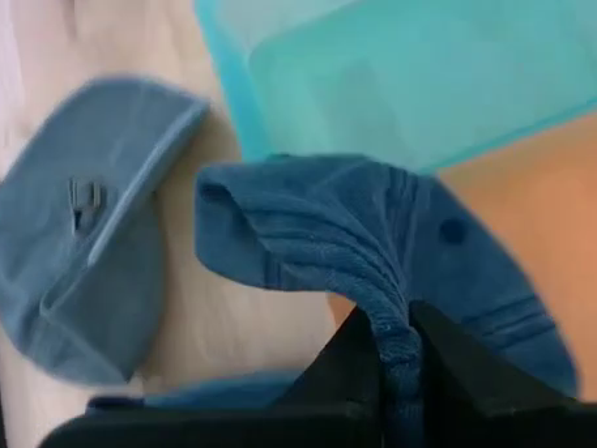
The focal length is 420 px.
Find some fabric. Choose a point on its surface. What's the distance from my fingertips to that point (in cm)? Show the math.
Where the fingertips would meet: at (388, 313), depth ≈ 11.0 cm
Fabric: at (60, 229), depth ≈ 30.9 cm
Ahead = object depth − fingertip depth = 30.9 − 11.0 = 19.9 cm
Right of the fingertips ≈ -22.3 cm
Down from the fingertips ≈ -2.7 cm
Total distance = √(ahead² + right² + down²) = √(19.9² + (-22.3)² + (-2.7)²) = 30.0 cm
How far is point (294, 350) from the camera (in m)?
0.286
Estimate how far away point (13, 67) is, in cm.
37.6
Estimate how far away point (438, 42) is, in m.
0.312
